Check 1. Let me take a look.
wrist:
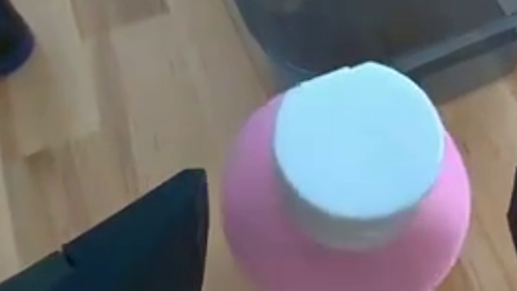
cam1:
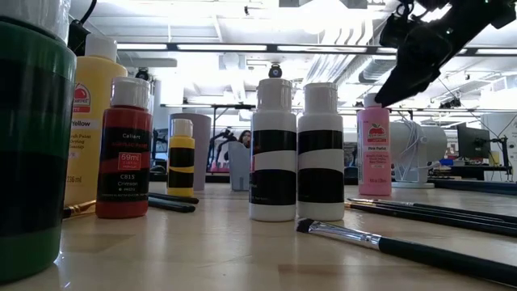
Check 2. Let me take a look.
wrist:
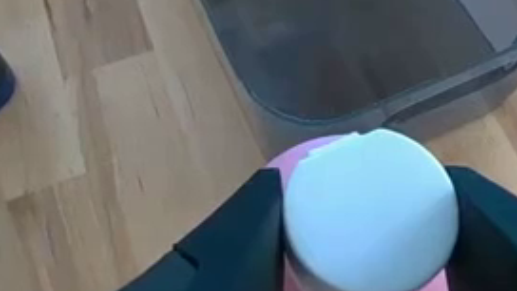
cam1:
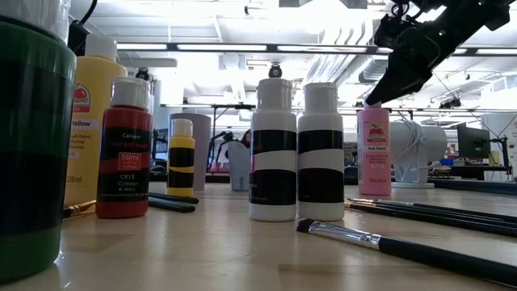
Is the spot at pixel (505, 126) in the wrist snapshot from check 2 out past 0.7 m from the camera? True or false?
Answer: False.
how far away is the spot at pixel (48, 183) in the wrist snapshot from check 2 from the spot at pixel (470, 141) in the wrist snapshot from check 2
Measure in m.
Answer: I'd say 0.185 m.
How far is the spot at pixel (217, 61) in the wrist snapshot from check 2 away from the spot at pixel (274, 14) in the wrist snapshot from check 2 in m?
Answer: ~0.038 m
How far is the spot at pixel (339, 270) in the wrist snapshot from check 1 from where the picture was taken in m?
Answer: Maybe 0.109 m.
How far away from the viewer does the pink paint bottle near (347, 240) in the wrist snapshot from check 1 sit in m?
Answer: I'd say 0.100 m.
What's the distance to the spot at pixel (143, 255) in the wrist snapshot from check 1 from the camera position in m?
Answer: I'd say 0.075 m.
